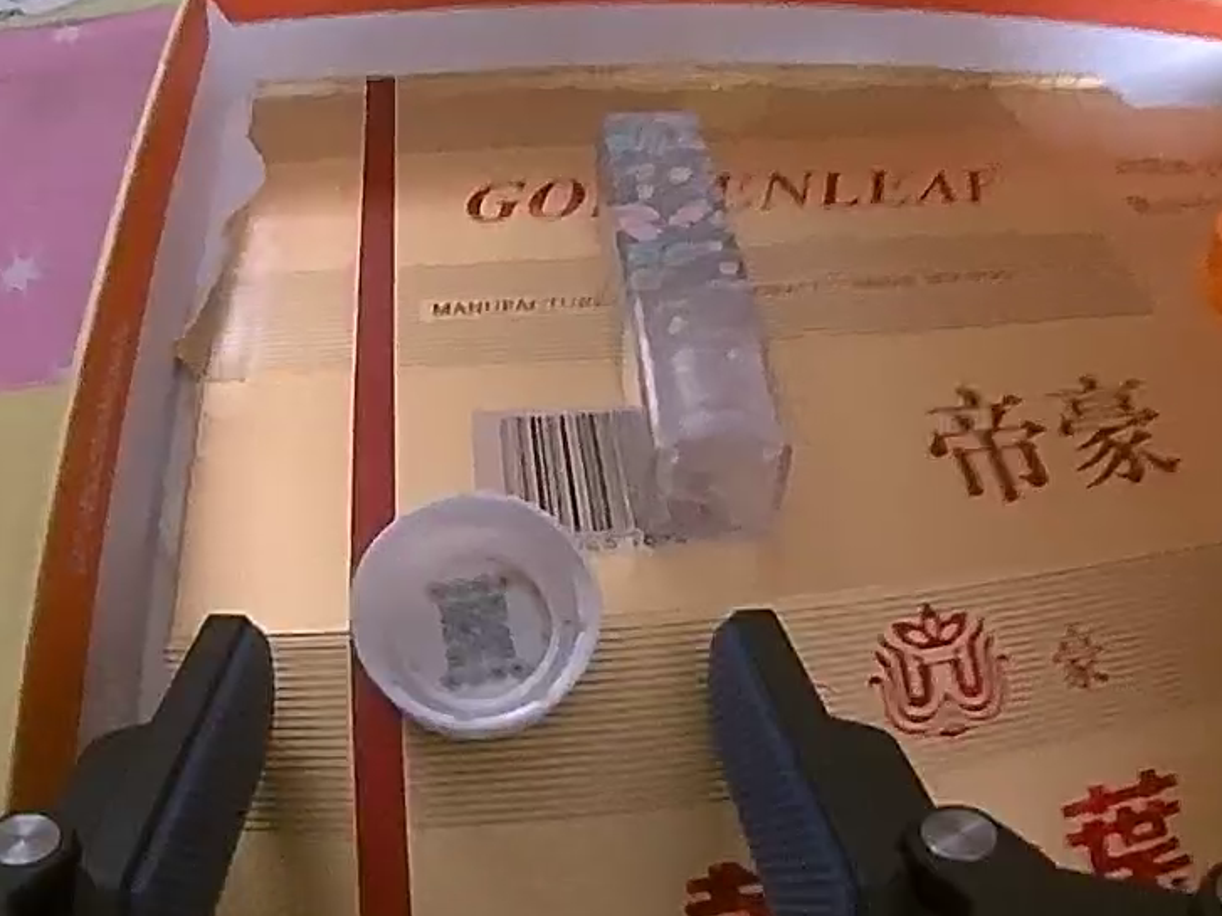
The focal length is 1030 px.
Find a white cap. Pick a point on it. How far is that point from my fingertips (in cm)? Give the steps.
Where the fingertips would meet: pixel (497, 638), depth ≈ 13.1 cm
White cap: pixel (474, 602), depth ≈ 13.0 cm
Ahead = object depth − fingertip depth = 13.0 − 13.1 = -0.1 cm
Right of the fingertips ≈ -0.3 cm
Down from the fingertips ≈ -0.5 cm
Straight-line distance = √(ahead² + right² + down²) = √((-0.1)² + (-0.3)² + (-0.5)²) = 0.6 cm
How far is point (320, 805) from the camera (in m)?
0.122
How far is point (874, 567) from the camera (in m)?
0.141
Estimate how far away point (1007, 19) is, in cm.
21.5
